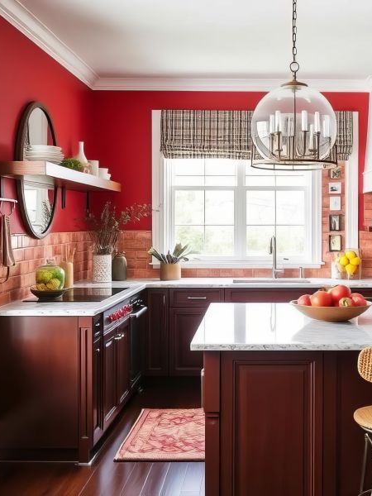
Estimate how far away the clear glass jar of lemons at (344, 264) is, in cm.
565.2
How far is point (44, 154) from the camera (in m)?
3.855
